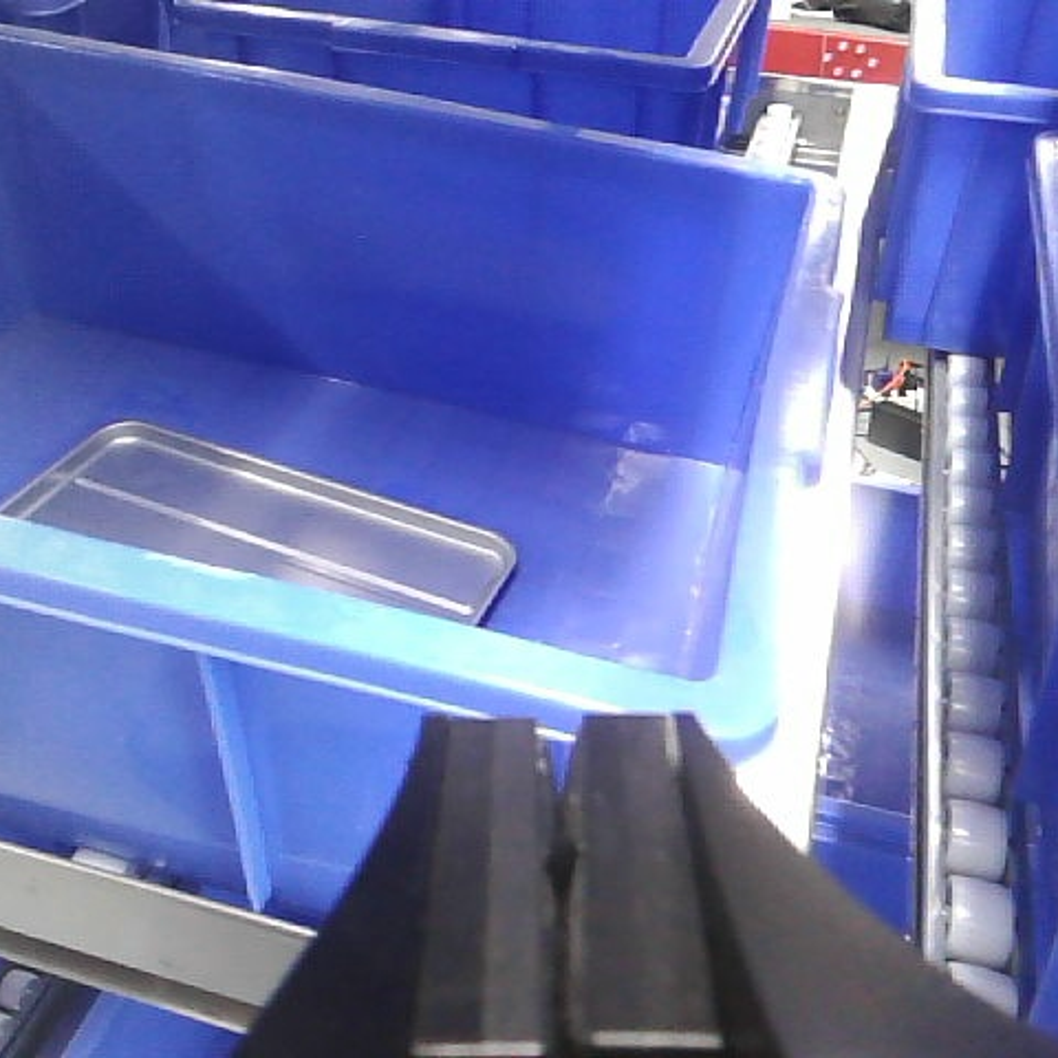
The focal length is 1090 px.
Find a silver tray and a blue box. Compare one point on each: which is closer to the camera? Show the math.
Silver tray: at (261, 545), depth ~ 53.2 cm
Blue box: at (569, 419), depth ~ 61.1 cm
Comparison: 53.2 < 61.1
Answer: silver tray
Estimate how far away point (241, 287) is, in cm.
61.7
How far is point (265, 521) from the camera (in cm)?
54.6
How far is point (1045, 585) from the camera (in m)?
0.46
